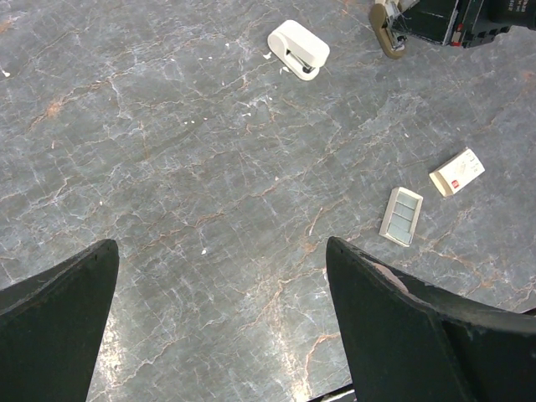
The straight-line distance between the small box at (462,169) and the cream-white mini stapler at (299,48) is 22.5 cm.
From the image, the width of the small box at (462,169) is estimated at 3.1 cm.
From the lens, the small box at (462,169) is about 39.8 cm away.
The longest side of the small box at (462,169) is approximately 5.6 cm.
